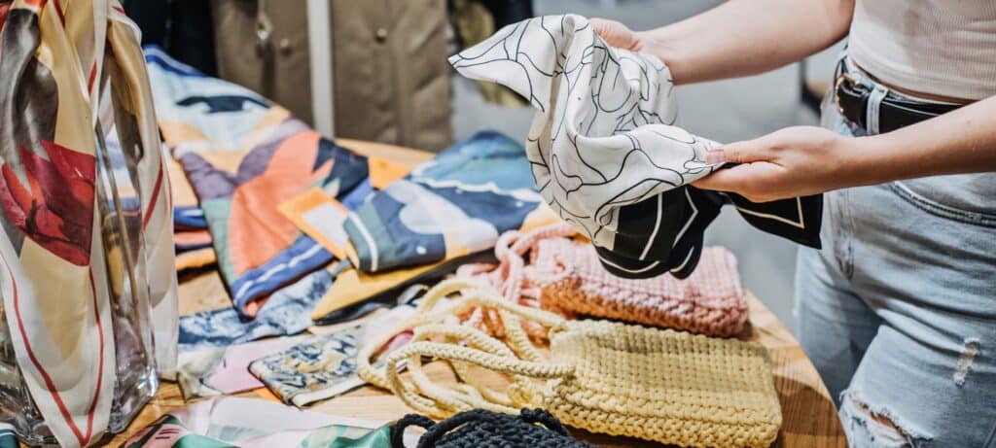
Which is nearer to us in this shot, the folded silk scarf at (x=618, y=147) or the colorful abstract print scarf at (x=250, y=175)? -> The folded silk scarf
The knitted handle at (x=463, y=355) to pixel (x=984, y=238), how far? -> About 0.60 metres
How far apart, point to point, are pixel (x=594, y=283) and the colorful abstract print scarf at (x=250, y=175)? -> About 0.65 metres
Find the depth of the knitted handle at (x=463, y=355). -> About 1.79 metres
